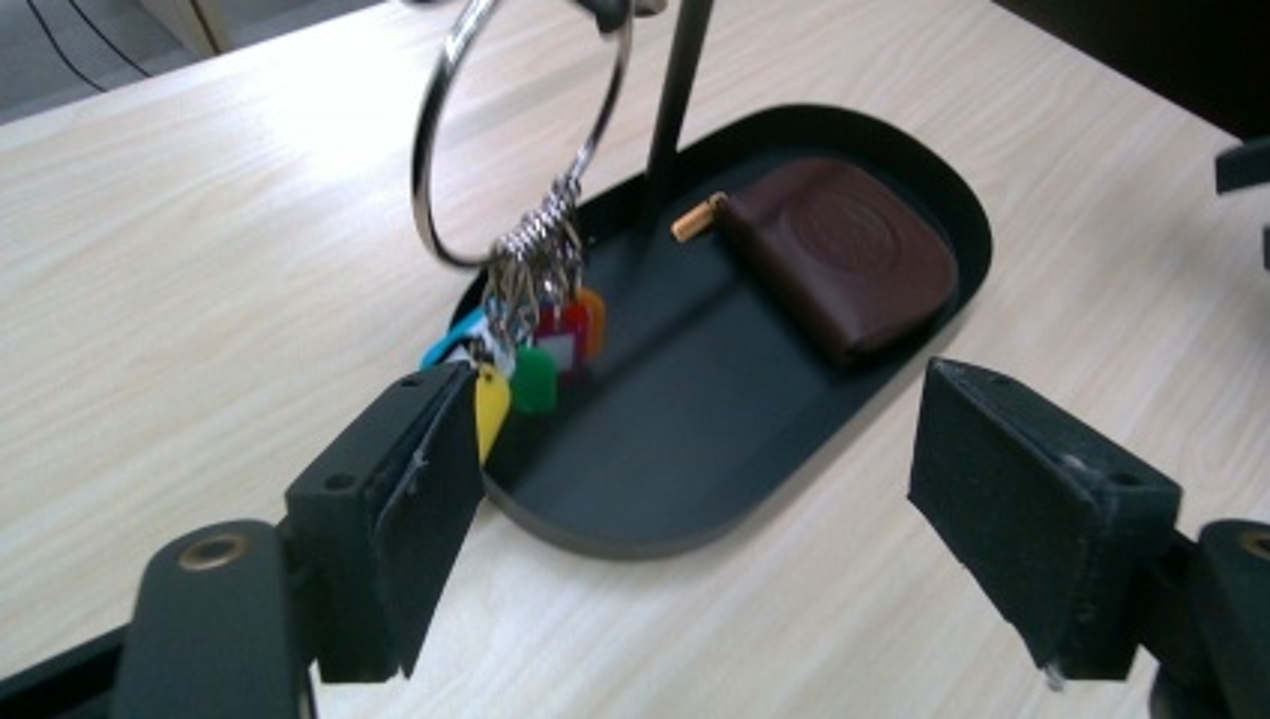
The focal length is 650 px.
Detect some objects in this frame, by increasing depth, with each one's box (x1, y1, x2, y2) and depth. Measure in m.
- colorful plastic key tag: [476, 362, 512, 464], 0.225 m
- colorful plastic key tag: [509, 348, 557, 413], 0.246 m
- colorful plastic key tag: [533, 303, 590, 374], 0.247 m
- colorful plastic key tag: [575, 288, 608, 360], 0.250 m
- black oval tray: [485, 105, 991, 557], 0.291 m
- brown leather wallet: [713, 159, 958, 365], 0.304 m

